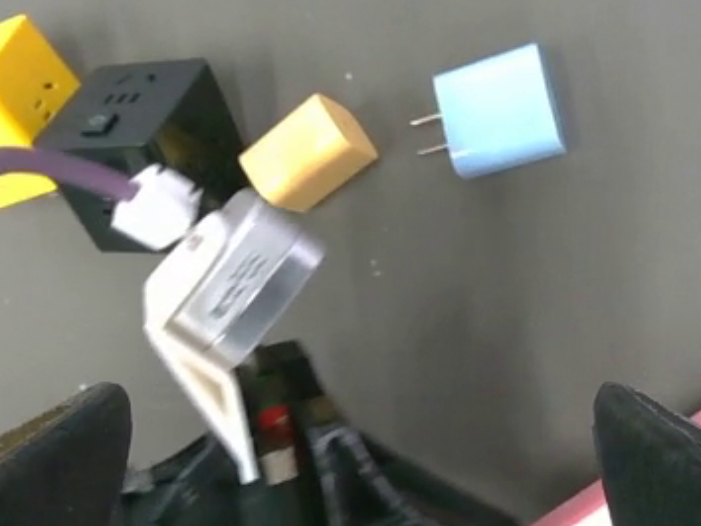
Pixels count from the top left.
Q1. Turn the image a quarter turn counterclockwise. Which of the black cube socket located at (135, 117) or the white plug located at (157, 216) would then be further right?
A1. The white plug

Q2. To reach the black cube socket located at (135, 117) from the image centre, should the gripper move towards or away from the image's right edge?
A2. Away from

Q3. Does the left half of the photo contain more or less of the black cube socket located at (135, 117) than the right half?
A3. More

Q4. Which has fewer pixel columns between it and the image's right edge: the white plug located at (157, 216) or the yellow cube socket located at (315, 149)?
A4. The yellow cube socket

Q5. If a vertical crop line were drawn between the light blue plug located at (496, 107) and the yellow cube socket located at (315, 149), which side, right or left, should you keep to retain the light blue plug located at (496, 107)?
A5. Right

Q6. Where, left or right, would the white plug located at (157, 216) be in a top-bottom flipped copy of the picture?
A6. Left

